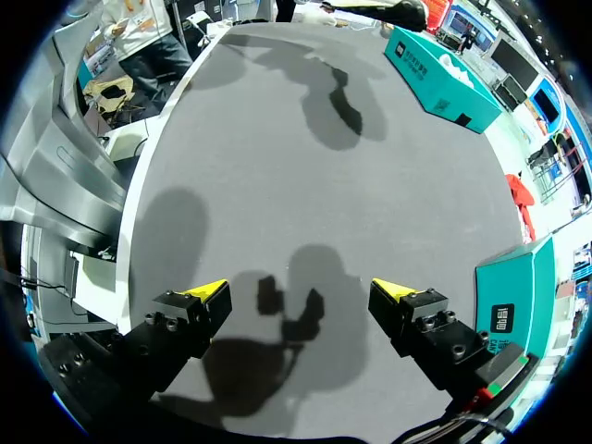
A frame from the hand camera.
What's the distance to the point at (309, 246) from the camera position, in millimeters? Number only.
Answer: 254
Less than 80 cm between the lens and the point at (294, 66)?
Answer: Yes
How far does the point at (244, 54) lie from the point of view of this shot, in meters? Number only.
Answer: 0.424
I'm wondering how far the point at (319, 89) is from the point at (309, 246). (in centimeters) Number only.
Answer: 33.8
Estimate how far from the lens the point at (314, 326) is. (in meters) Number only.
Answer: 0.219
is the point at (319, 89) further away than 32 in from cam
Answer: No
